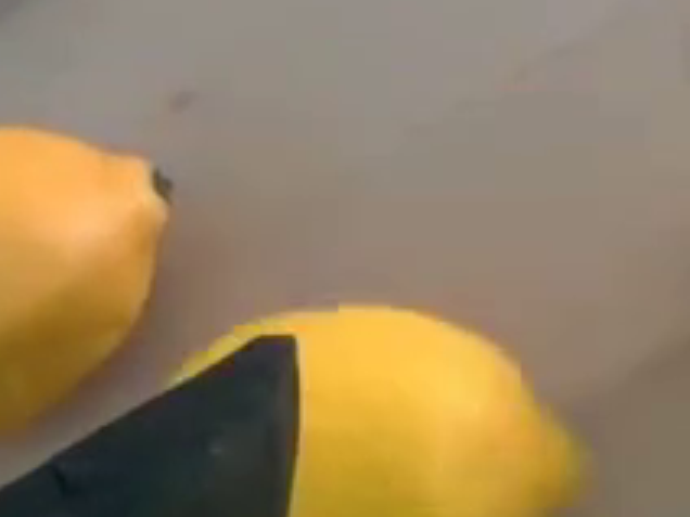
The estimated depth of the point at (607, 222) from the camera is 19 cm.
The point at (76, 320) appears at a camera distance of 18 cm.
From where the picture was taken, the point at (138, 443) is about 9 cm away.
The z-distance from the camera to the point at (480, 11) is 21 cm.
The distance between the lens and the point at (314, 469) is 15 cm.
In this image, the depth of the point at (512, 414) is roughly 16 cm.
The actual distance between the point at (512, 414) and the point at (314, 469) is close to 3 cm.
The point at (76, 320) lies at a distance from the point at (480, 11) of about 10 cm.
